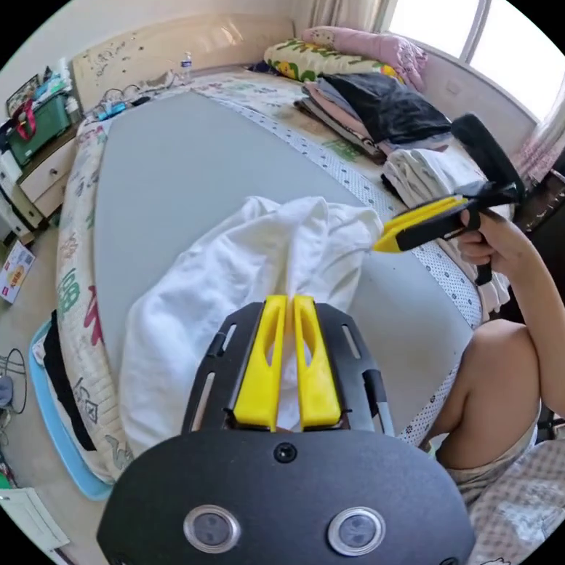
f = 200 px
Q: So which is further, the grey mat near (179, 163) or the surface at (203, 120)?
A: The surface at (203, 120).
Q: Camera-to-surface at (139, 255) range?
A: 0.298 m.
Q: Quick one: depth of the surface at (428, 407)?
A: 0.213 m.
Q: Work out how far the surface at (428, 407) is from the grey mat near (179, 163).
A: 0.696 m.
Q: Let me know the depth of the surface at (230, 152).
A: 0.446 m.
